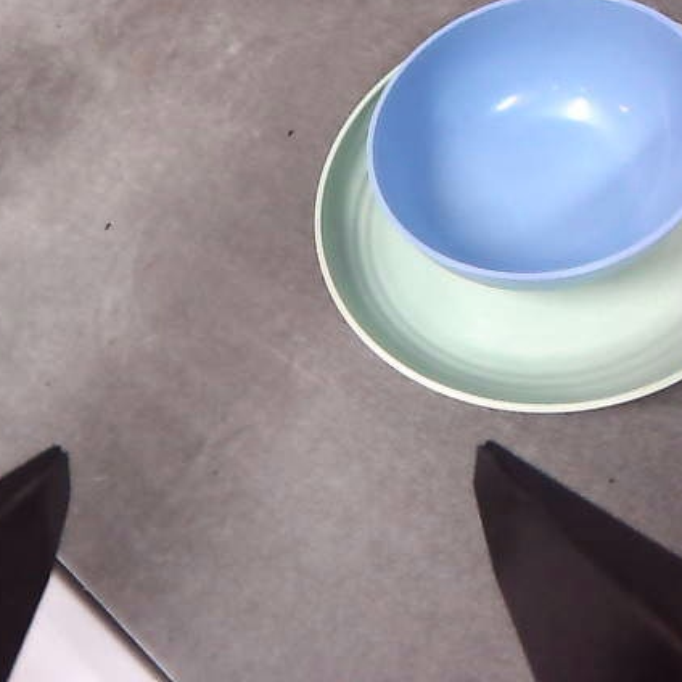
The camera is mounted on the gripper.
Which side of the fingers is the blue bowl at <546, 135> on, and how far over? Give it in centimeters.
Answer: 13.3 right
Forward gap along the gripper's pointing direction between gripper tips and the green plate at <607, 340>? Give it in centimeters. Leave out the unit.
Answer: 17.7
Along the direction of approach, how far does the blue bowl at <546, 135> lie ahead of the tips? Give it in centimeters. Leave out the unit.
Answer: 25.2
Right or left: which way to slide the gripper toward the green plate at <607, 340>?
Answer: right
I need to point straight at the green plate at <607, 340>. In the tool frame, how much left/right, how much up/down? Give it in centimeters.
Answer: 14.2 right and 5.8 down
